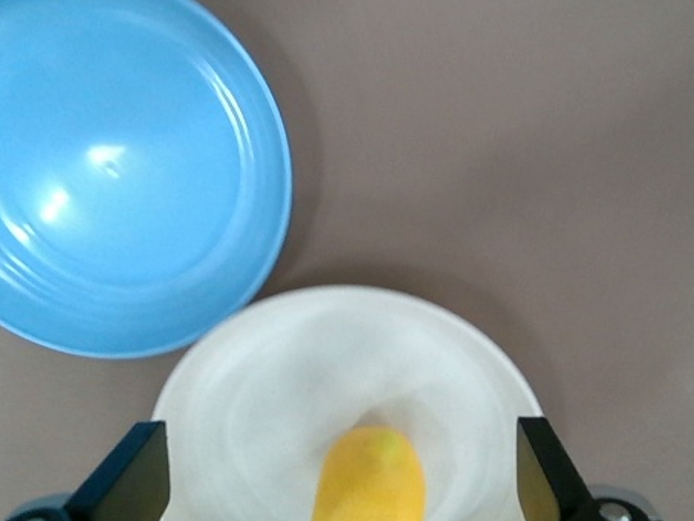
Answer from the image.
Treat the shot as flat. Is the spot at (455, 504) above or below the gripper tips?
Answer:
In the shot, the spot at (455, 504) is below the gripper tips.
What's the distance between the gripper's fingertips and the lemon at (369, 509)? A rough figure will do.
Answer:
Something like 6 in.
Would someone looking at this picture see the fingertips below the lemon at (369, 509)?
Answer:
No.
